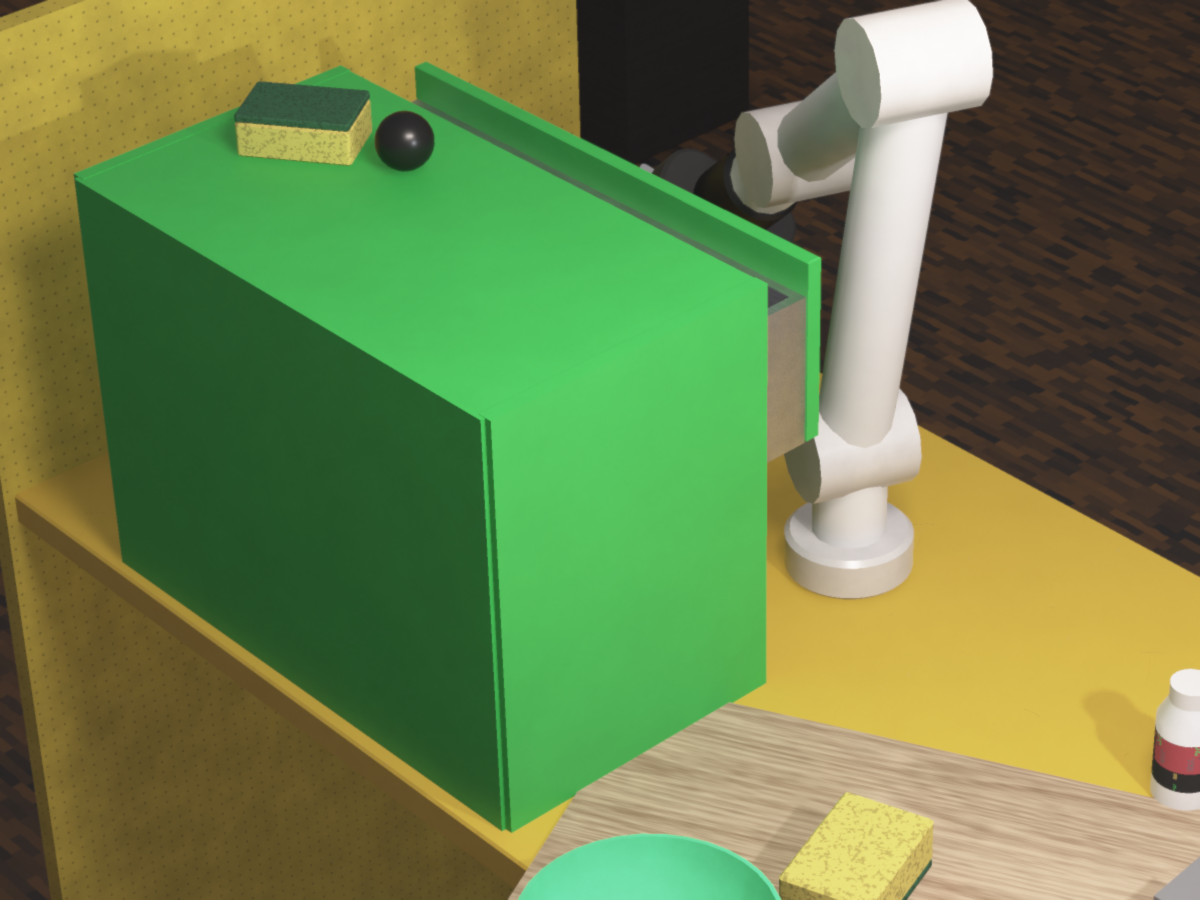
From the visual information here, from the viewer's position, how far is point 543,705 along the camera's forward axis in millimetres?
2245

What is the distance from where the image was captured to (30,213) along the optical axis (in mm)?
2538

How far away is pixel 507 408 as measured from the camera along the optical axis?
210.6cm

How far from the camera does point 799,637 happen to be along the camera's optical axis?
2456mm

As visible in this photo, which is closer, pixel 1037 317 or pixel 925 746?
pixel 925 746

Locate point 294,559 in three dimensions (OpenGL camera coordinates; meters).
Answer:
(-0.215, -0.077, -2.350)

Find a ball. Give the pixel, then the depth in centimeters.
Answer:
(404,141), 234.6 centimeters

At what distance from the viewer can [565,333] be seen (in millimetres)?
2182

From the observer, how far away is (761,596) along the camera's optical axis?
2.37m

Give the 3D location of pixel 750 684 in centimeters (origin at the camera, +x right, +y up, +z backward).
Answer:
(10.8, -16.8, -239.8)

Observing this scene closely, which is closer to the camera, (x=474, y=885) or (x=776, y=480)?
(x=776, y=480)

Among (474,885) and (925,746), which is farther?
(474,885)

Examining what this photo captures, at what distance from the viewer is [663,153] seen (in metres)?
4.82

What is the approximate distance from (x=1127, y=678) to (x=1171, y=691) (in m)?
0.16

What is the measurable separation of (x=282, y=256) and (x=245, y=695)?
28.72 inches

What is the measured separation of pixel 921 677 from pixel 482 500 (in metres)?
0.44

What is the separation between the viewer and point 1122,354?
432.5 cm

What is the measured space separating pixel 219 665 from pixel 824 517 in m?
0.46
